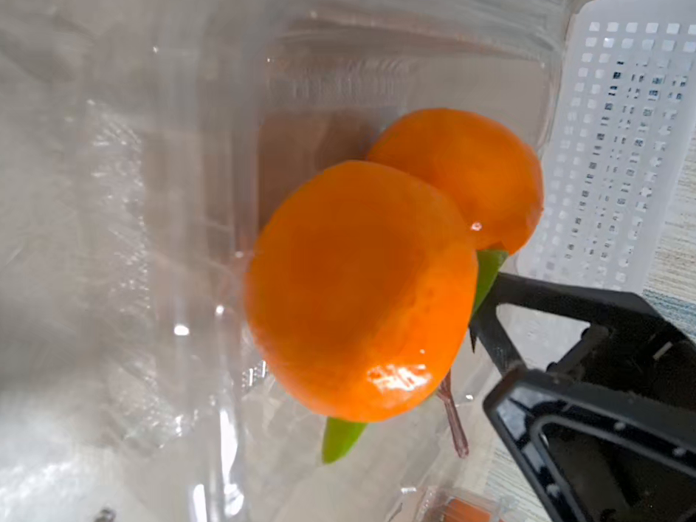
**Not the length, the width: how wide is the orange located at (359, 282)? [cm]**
5.4 cm

